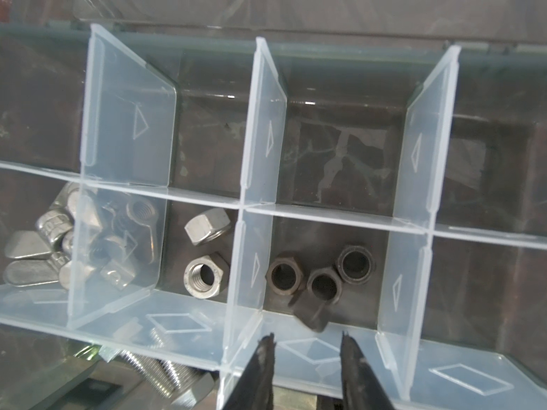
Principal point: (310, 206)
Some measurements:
Please report the offset of the tilted nut from the fingertips as a signed x, y, z triple in m along the camera axes x right, y down, z forward.
(0.004, 0.005, 0.040)
